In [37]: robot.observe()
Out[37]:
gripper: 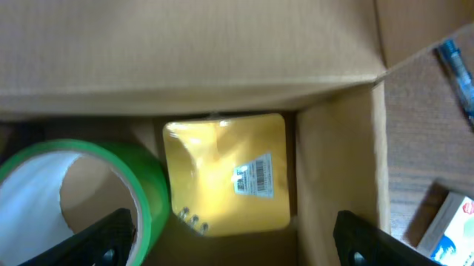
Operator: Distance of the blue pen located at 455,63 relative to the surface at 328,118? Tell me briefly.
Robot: Around 5.3 inches.
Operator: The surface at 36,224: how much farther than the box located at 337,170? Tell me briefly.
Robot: Around 1.4 inches, I think.
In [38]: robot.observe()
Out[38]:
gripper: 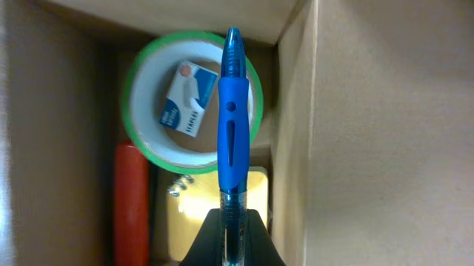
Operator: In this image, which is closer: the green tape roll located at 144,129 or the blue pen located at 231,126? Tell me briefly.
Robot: That's the blue pen.
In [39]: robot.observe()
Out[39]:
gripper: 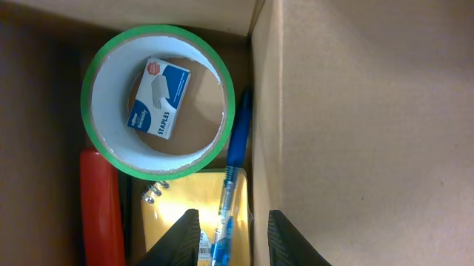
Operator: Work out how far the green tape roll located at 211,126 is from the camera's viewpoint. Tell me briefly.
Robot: Close to 7.4 inches.
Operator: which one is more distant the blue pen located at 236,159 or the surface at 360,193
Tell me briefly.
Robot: The blue pen located at 236,159, it's more distant.
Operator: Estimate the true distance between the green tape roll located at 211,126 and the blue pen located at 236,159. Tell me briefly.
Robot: Roughly 1.4 inches in a straight line.
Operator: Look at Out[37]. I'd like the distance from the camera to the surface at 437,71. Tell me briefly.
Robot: Estimated at 7.1 inches.
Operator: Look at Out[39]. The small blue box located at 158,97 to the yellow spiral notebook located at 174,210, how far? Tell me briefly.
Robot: About 3.3 inches, straight-line.
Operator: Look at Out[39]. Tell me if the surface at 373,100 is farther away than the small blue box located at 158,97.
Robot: No
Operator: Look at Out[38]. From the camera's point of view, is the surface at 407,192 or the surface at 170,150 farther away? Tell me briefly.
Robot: The surface at 170,150 is further away.
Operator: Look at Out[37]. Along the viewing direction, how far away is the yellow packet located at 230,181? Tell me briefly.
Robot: Looks like 6.1 inches.
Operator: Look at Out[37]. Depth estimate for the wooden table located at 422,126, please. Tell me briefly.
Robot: Maybe 7.1 inches.
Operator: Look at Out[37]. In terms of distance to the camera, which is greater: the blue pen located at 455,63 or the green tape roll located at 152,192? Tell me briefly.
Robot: The farther one is the blue pen.
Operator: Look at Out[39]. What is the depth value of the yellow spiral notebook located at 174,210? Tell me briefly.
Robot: Its depth is about 6.9 inches.
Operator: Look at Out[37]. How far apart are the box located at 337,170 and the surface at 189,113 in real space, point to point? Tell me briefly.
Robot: It comes to 3.8 inches.
